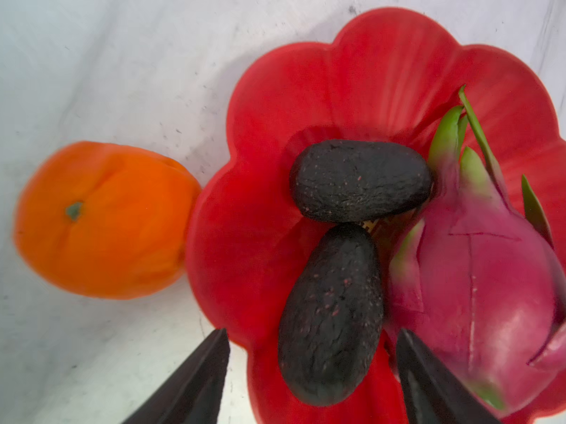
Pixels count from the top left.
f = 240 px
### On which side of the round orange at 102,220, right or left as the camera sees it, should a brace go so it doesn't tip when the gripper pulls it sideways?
Right.

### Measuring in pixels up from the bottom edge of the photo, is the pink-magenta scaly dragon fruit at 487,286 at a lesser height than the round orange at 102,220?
Yes.

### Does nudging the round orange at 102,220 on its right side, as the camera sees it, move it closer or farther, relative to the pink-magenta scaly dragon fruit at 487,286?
Farther.

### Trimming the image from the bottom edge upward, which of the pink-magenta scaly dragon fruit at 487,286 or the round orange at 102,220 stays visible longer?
The round orange.

